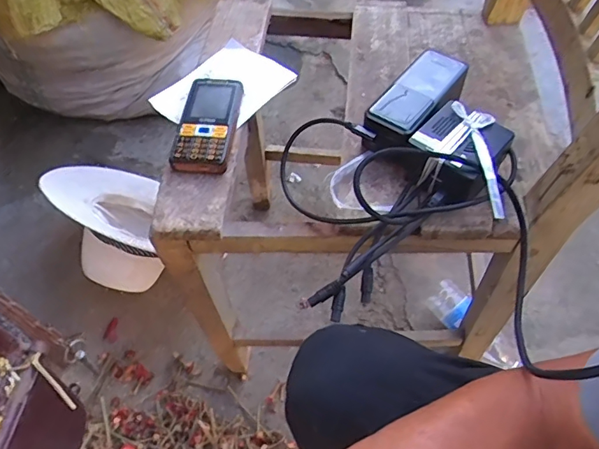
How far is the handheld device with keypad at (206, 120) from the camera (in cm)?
53.2
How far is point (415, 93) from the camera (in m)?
0.49
